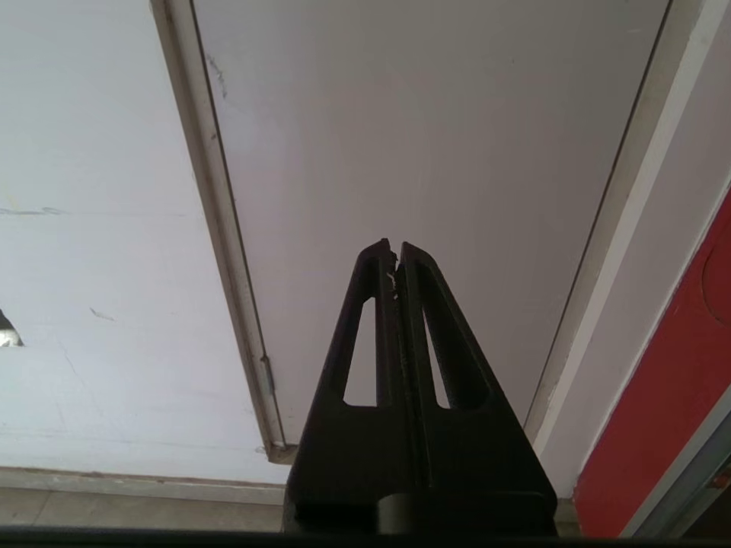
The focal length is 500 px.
What depth would a depth sensor at the camera report for the pale floor at [53, 505]? Answer in centimetres.
~116.4 cm

camera to the spot at [456, 114] distance pls
Answer in centimetres.
~60.4 cm

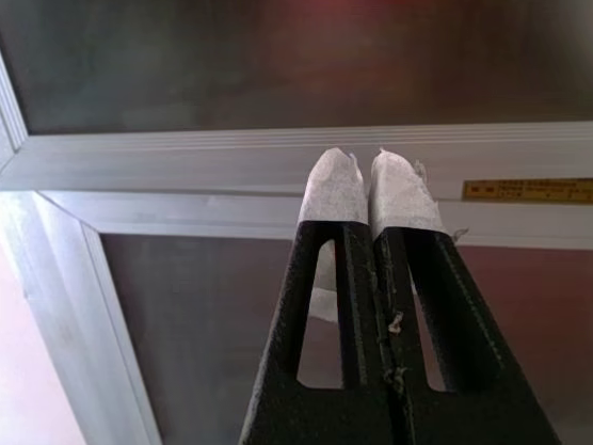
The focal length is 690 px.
What depth would a depth sensor at the camera report for the spot at [576, 424]? Answer in centimetres.
~51.1 cm

camera to the spot at [74, 365] distance pls
Answer in centimetres.
~53.2 cm

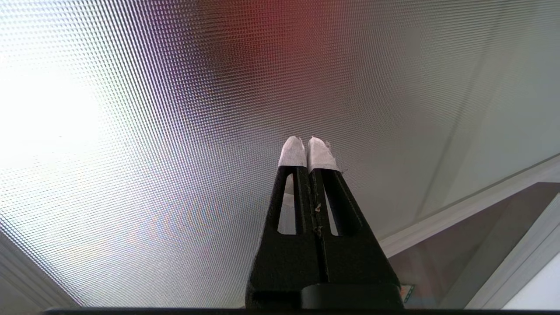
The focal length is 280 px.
What depth would a depth sensor at the camera report for the spot at [546, 257]? Answer in centimetres.
~46.8 cm

camera to the spot at [523, 291] distance pls
Answer in centimetres.
~52.5 cm

